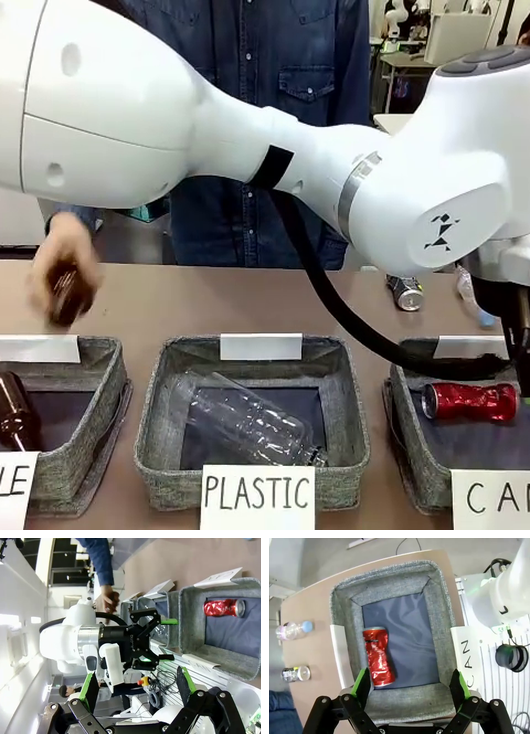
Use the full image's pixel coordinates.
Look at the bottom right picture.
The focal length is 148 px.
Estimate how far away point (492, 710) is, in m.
0.081
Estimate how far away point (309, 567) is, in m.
1.470
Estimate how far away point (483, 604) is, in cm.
36.6
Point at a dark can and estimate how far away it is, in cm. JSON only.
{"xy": [295, 674], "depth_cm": 35.9}
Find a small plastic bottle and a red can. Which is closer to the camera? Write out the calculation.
Small plastic bottle: pixel (293, 630), depth ≈ 37.0 cm
Red can: pixel (377, 656), depth ≈ 31.0 cm
Depths: 31.0 < 37.0
Closer: red can
